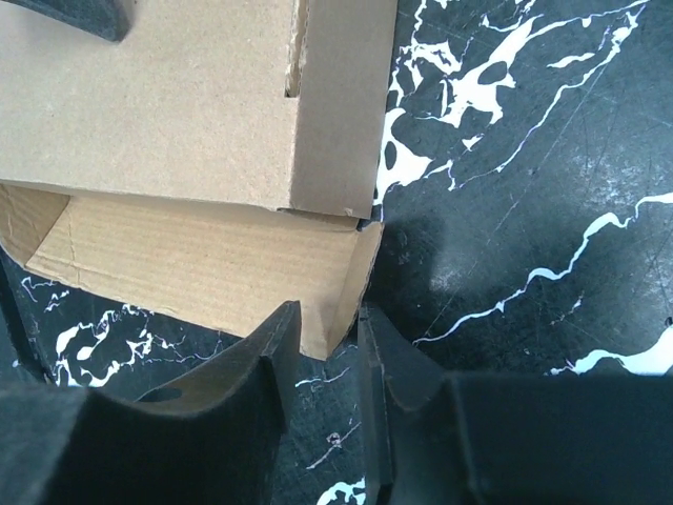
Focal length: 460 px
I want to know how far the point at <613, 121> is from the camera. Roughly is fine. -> about 0.13 meters
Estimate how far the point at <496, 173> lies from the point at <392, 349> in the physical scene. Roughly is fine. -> about 0.08 meters
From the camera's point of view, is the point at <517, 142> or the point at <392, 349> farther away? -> the point at <517, 142>
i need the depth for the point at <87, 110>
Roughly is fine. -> about 0.17 meters
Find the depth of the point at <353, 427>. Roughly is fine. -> about 0.17 meters
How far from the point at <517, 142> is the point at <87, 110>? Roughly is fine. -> about 0.15 meters
